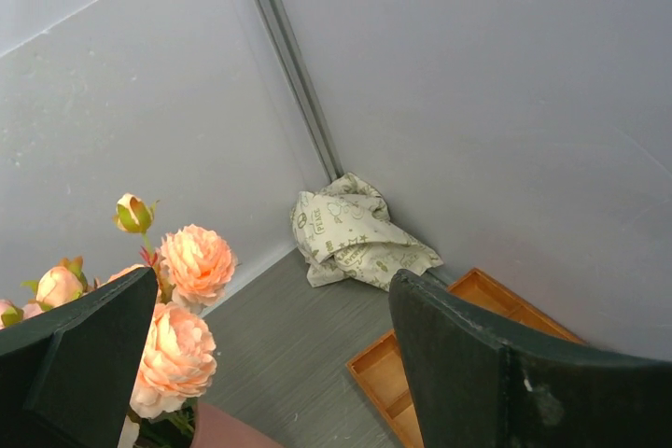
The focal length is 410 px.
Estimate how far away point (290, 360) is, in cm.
71.1
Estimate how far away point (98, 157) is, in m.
0.638
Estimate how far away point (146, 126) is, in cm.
65.0
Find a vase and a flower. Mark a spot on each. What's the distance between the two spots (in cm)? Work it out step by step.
Vase: pixel (222, 424), depth ≈ 43.2 cm
Flower: pixel (178, 361), depth ≈ 25.7 cm
Gap in the image plane ≈ 12.5 cm
Depth gap = 43.2 - 25.7 = 17.5 cm
Total distance = √(gap in the image plane² + depth gap²) = √(12.5² + 17.5²) = 21.5 cm
